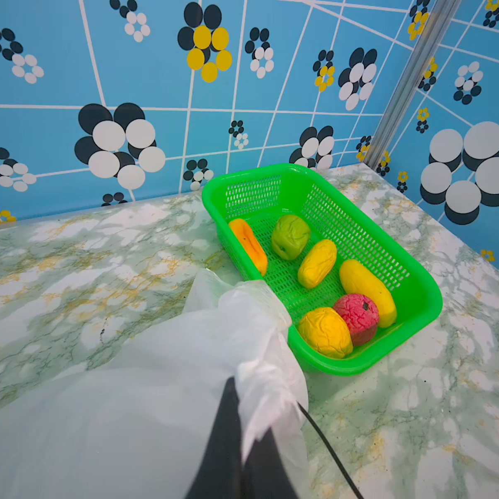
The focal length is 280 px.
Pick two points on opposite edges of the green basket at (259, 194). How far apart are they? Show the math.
Actual size ≈ 37.2 cm
Edge pixels: (265, 167), (387, 353)
Size in the image = √((387 − 265)² + (353 − 167)²) = 222 px
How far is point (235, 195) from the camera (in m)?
0.556
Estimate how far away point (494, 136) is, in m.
0.623
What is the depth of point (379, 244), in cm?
48.4
